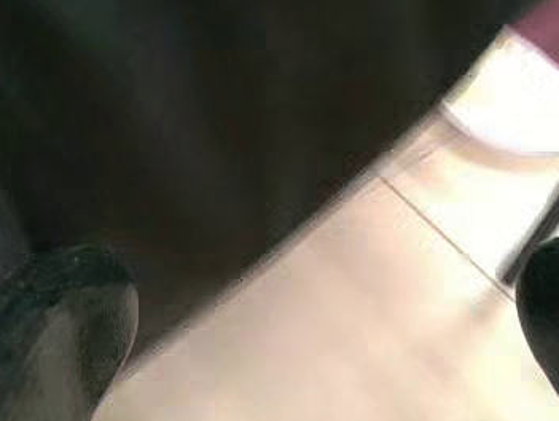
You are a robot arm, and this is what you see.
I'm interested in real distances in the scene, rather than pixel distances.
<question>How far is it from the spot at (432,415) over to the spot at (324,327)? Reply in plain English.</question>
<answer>A string stretched from the spot at (432,415) to the spot at (324,327) would measure 16.7cm.</answer>
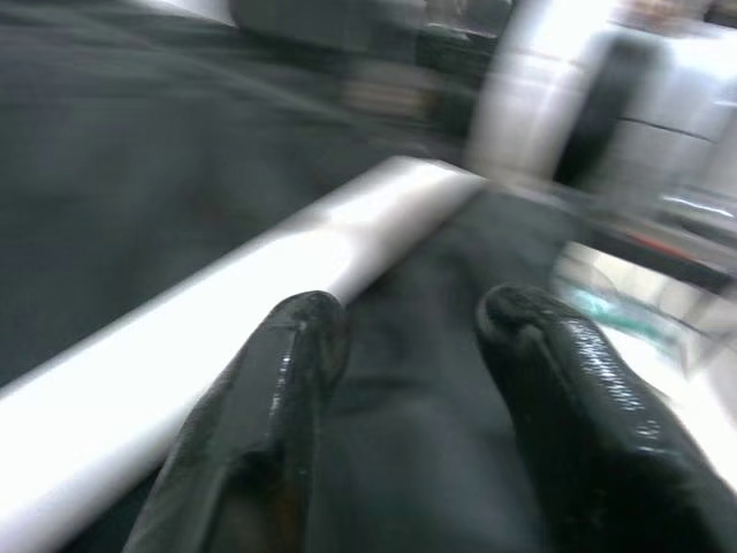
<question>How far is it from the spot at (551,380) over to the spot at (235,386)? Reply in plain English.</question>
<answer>A string stretched from the spot at (551,380) to the spot at (235,386) would measure 4.4cm.</answer>
